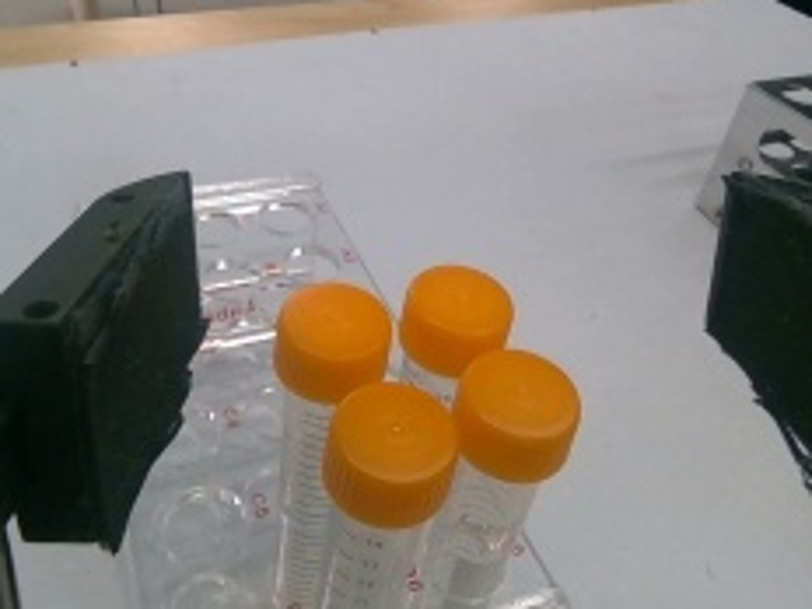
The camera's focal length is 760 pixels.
### How wide does the orange cap at pixel (390, 442) measure? Tell me briefly.
About 1.9 centimetres across.

### Please identify which of the orange-capped tube at pixel (456, 302) and the orange cap at pixel (390, 442) is nearest the camera. Tell me briefly.
The orange cap, I think.

